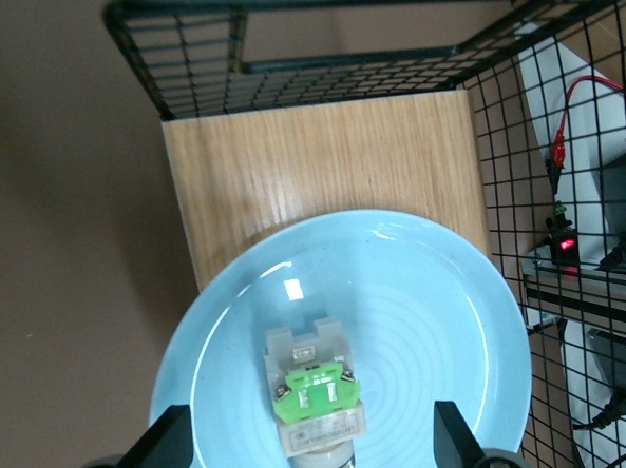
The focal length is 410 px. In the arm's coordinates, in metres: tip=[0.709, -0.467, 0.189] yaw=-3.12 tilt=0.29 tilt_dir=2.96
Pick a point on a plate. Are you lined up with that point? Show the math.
Plate: pixel (428, 311)
Spot straight below the gripper: (311, 404)
Error right in the image ≈ 0.069 m
Error up in the image ≈ 0.026 m
Image right, in the arm's axes = (cos(yaw), sin(yaw)) = (cos(-3.12), sin(-3.12)) = (-1.000, -0.022)
Image up, in the arm's axes = (-sin(yaw), cos(yaw)) = (0.022, -1.000)
Move = error right · image right + error up · image up = 0.069 · (-1.000, -0.022) + 0.026 · (0.022, -1.000) = (-0.068, -0.028) m
New position = tip + move = (0.709, -0.467) + (-0.068, -0.028) = (0.641, -0.495) m
Distance to move = √((-0.068)² + (-0.028)²) = 0.074 m
Lined up (within 0.02 m)? 0.074 ≥ 0.02, so no
